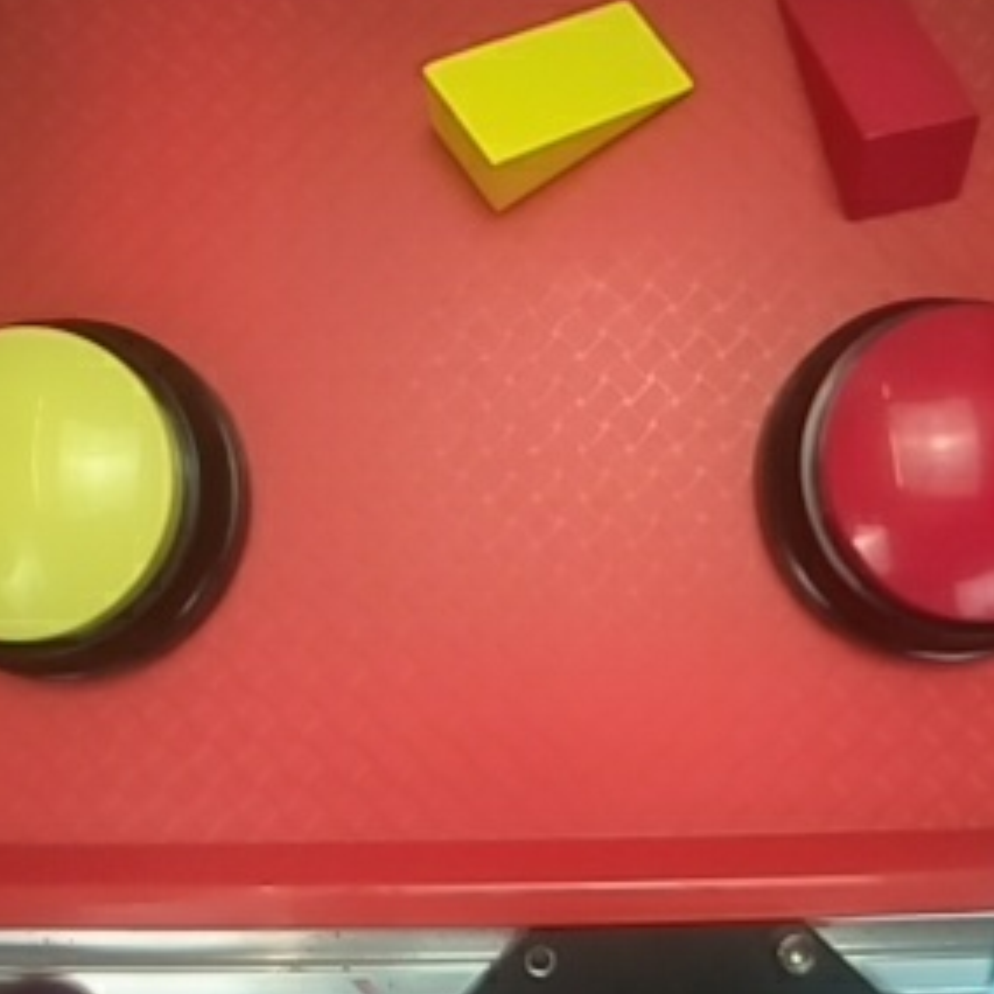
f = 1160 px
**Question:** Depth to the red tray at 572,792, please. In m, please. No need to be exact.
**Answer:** 0.28 m

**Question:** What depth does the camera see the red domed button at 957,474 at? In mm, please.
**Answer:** 255 mm

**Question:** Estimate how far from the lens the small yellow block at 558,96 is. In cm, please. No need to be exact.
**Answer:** 27 cm

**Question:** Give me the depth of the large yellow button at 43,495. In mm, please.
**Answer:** 252 mm

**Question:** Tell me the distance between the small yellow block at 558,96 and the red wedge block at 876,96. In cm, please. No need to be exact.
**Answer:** 8 cm

